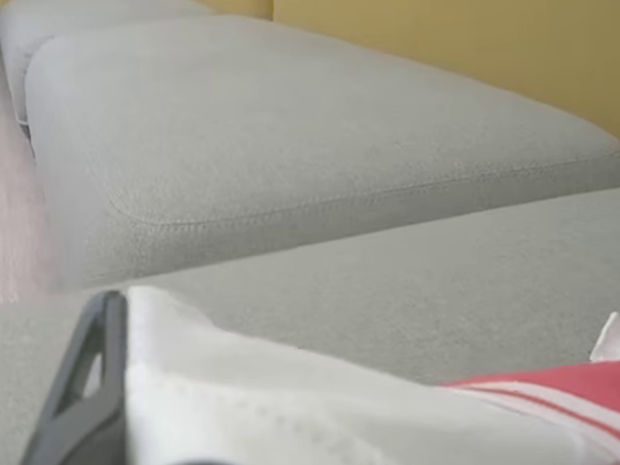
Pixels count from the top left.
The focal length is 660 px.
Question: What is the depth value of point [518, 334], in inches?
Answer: about 12.8 in

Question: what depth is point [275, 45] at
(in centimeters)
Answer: about 111.5 cm

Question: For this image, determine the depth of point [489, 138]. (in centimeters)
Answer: about 70.5 cm

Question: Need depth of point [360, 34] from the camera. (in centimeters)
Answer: about 127.0 cm

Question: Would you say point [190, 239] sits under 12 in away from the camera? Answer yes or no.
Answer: no

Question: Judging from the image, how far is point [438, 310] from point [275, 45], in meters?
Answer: about 0.854 m

